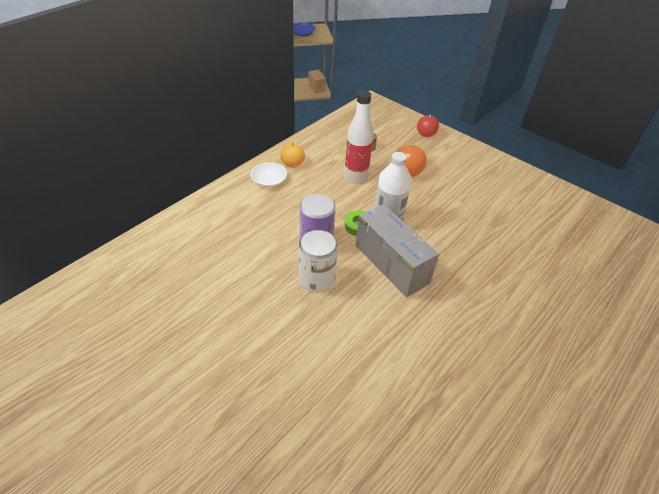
Relative to the camera, the can @ (317,214) sits at a depth of 0.982 m.
In the comparison between the spot at (13,256) and the box @ (396,250), the closer to the camera is the box @ (396,250).
distance from the box @ (396,250) to the bottle @ (359,141) is roughly 0.313 m
In terms of distance to the camera, between the spot at (366,217) and the spot at (621,156) the larger belongs to the spot at (621,156).
The distance from the camera to the bottle @ (359,141) is 1.127 m.
